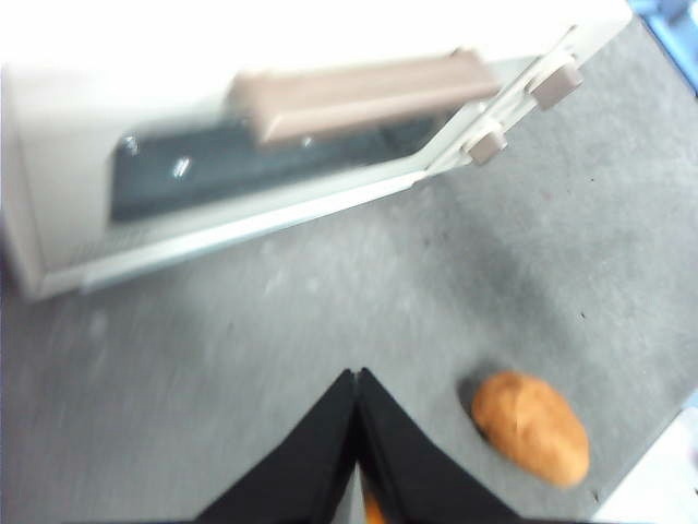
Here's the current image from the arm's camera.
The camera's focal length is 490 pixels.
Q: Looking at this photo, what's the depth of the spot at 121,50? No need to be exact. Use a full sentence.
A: From the lens, the spot at 121,50 is about 15 centimetres away.
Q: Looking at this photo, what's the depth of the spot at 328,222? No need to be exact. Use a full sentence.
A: From the lens, the spot at 328,222 is about 42 centimetres away.
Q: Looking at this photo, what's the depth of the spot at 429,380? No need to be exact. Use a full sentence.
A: From the lens, the spot at 429,380 is about 40 centimetres away.
